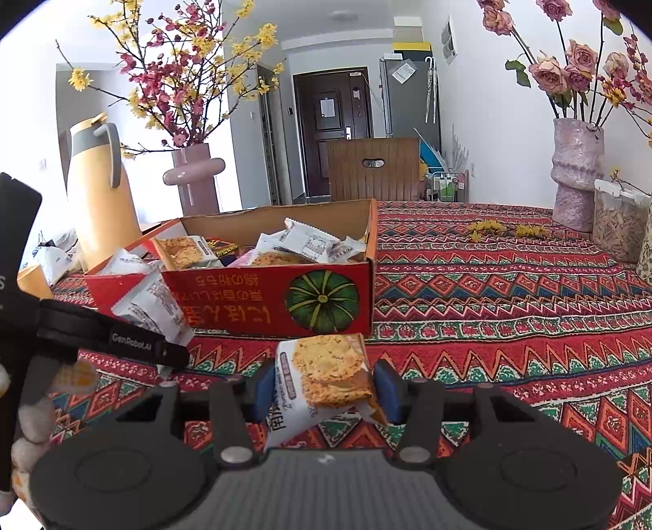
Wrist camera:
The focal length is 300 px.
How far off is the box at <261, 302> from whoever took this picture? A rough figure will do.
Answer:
I'd estimate 24cm.
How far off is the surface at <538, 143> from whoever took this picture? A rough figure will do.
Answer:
I'd estimate 79cm.
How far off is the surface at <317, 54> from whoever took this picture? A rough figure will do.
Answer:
I'd estimate 350cm.
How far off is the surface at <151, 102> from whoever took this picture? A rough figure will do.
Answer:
I'd estimate 43cm.
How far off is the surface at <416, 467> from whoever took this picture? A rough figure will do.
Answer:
I'd estimate 5cm.
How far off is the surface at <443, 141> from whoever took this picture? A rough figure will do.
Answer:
I'd estimate 251cm.
